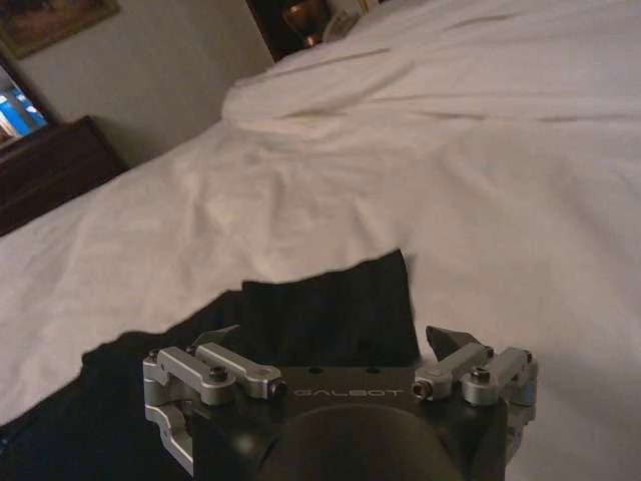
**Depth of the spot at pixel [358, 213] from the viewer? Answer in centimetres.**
About 43.1 centimetres.

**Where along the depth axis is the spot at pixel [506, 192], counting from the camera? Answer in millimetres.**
I'd estimate 346 millimetres.

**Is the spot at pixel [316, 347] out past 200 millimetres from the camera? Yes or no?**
Yes.

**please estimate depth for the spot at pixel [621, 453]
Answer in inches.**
Close to 7.0 inches.

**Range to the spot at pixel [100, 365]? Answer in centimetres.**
Estimated at 40.7 centimetres.

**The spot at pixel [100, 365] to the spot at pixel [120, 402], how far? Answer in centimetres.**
Roughly 8.6 centimetres.

